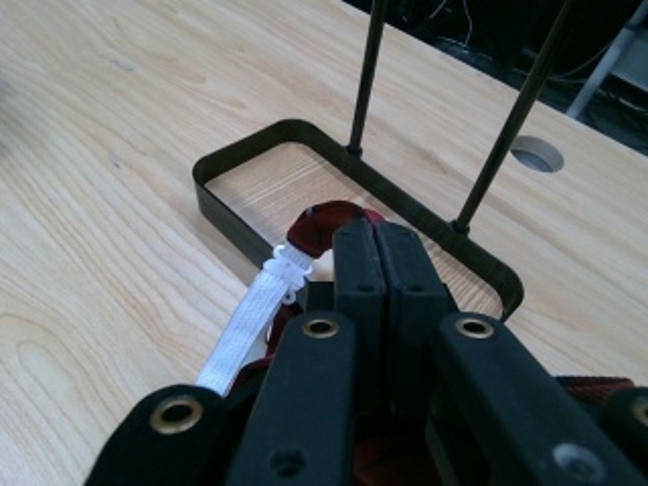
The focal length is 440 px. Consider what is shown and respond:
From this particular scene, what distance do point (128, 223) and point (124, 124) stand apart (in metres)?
0.102

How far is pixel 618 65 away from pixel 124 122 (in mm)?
1533

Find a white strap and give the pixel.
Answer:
(246,329)

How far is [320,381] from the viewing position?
0.198ft

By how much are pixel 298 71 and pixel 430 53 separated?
0.511 ft

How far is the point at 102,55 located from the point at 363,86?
0.270m

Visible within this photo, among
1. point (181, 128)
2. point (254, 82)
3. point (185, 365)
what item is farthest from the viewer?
point (254, 82)

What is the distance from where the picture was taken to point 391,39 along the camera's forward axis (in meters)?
0.480

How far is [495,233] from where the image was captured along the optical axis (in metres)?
0.313

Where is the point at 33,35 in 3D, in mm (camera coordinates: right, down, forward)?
(-262, -187, 400)

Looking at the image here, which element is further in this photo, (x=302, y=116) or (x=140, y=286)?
(x=302, y=116)

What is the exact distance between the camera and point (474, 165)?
35.9 cm

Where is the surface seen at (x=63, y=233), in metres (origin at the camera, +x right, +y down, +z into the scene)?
(-0.158, -0.006, 0.270)

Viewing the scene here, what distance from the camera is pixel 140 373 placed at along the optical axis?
222 millimetres

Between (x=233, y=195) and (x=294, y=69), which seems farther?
(x=294, y=69)

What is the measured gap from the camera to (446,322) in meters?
0.073

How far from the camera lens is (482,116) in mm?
407

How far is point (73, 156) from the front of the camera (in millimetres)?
311
